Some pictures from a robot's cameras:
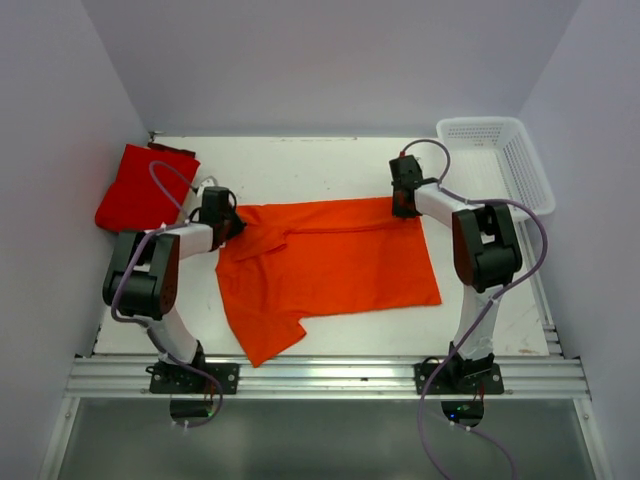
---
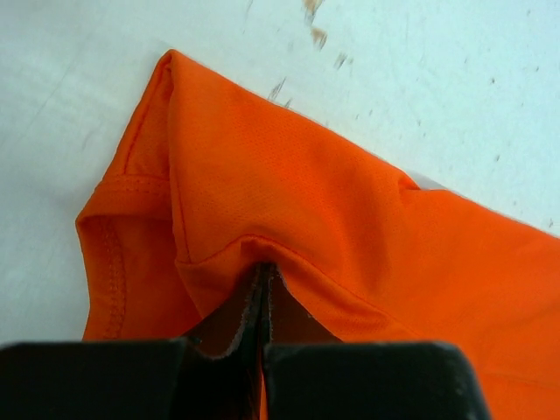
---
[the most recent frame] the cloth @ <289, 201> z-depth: 14.2 cm
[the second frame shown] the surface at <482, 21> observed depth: 18.6 cm
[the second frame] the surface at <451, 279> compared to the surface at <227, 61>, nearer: The surface at <227, 61>
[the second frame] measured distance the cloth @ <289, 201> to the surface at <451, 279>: 11.0 cm
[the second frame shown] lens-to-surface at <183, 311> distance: 13.4 cm
